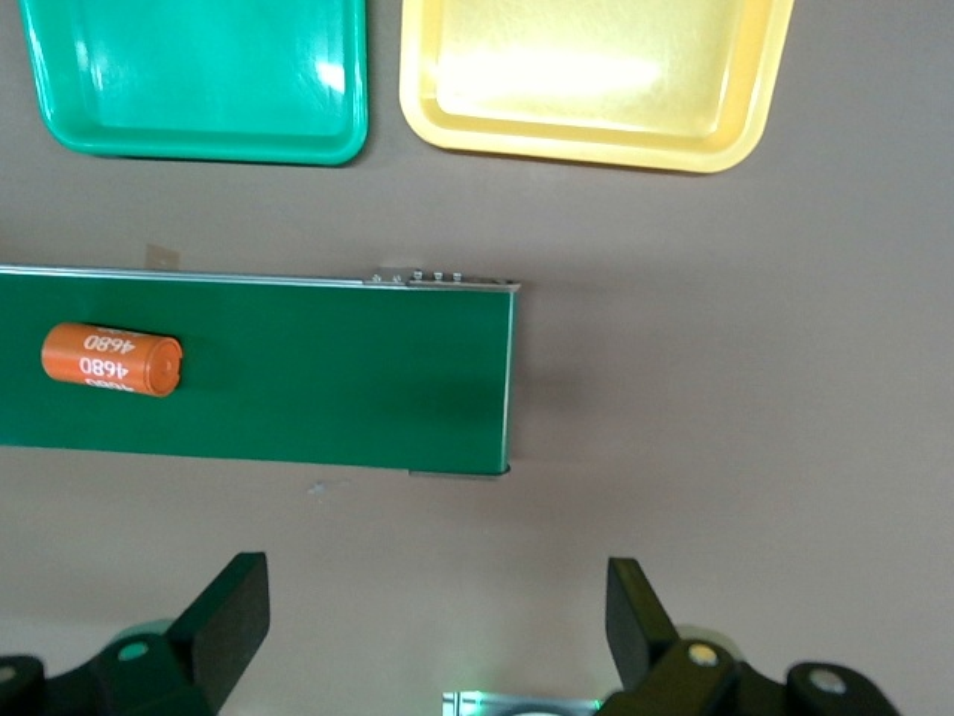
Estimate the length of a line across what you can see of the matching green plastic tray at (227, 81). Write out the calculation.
Actual size ≈ 25.1 cm
Opposite edges: (36, 82), (365, 82)
Size in pixels = 365 - 36 = 329 px
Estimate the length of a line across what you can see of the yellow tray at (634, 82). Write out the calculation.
Actual size ≈ 26.3 cm
Opposite edges: (401, 86), (772, 86)
Size in pixels = 772 - 401 = 371 px
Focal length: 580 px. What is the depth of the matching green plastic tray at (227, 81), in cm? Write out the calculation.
Distance = focal length * actual size / size in pixels = 580 * 25.1 / 329 = 44.2 cm
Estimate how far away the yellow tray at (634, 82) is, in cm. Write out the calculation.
Distance = focal length * actual size / size in pixels = 580 * 26.3 / 371 = 41.1 cm
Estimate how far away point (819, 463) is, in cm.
52.1
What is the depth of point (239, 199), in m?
0.47
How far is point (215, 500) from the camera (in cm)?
57.3
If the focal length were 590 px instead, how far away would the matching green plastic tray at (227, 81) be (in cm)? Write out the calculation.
Distance = focal length * actual size / size in pixels = 590 * 25.1 / 329 = 45.0 cm
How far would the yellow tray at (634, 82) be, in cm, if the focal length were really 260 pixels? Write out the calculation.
Distance = focal length * actual size / size in pixels = 260 * 26.3 / 371 = 18.4 cm
